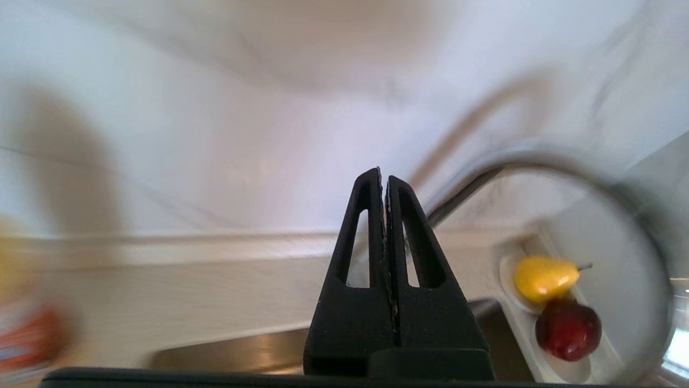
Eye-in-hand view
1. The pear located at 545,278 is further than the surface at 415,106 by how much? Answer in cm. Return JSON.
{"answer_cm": 24.8}
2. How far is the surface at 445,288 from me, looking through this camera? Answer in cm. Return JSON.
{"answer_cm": 8.5}
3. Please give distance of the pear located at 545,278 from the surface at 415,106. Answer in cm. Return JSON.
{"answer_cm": 41.0}
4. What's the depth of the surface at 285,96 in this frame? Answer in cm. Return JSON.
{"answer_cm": 25.6}
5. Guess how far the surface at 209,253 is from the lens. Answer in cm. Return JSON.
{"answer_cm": 40.8}
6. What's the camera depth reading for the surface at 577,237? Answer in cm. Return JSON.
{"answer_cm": 58.8}
